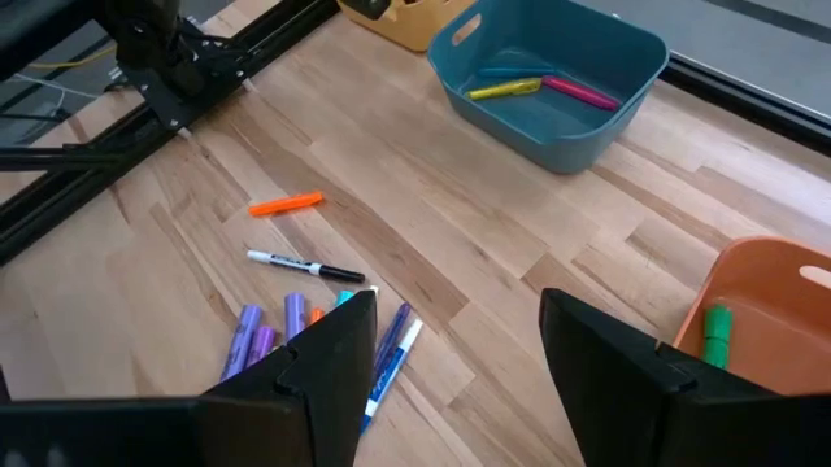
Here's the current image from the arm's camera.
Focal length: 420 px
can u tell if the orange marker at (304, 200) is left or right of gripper left
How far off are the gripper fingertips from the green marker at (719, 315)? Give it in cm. 30.8 cm
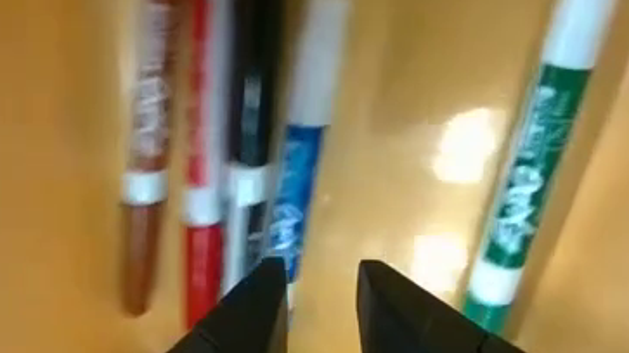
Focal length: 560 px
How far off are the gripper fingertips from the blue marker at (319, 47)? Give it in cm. 5.0 cm
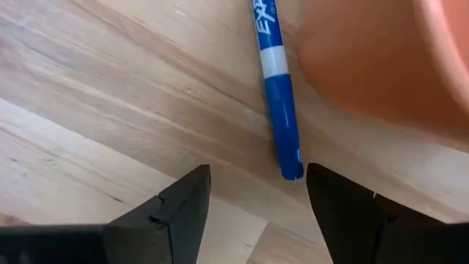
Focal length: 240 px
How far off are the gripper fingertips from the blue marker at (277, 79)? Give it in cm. 4.2 cm
